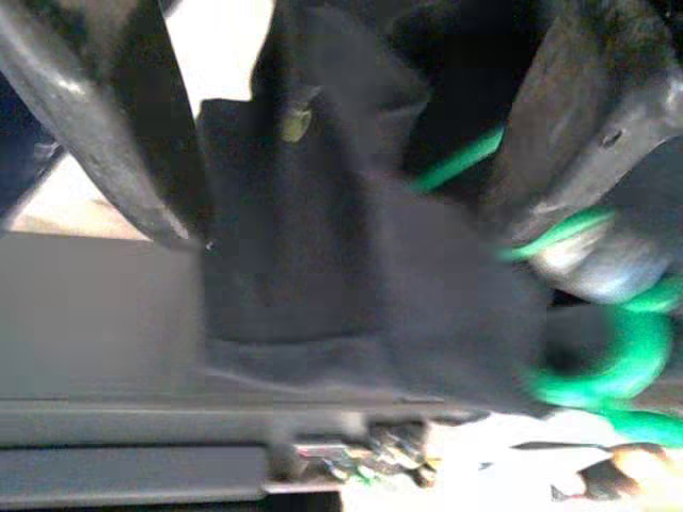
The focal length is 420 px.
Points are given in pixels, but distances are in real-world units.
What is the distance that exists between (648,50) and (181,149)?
74 millimetres

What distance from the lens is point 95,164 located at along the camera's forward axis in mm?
67

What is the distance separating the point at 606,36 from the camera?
0.061 metres

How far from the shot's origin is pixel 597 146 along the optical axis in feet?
0.204

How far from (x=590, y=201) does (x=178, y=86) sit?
7.8 cm

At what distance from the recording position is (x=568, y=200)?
7.6cm

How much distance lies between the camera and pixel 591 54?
6.2 cm

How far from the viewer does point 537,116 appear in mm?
76

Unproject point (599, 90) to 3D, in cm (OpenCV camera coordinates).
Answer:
(3.7, -2.5, 6.0)

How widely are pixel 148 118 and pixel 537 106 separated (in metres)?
0.066

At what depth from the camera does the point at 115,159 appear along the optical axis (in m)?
0.063

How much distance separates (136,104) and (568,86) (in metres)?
0.067

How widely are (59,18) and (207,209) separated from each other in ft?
0.159

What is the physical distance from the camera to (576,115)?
6.5 cm

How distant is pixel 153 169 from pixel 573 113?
0.067m

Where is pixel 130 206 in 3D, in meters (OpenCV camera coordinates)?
(-0.038, -0.010, 0.077)

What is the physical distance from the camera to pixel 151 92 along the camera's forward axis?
6.5cm

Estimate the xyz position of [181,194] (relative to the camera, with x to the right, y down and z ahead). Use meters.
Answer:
(-0.030, -0.013, 0.080)
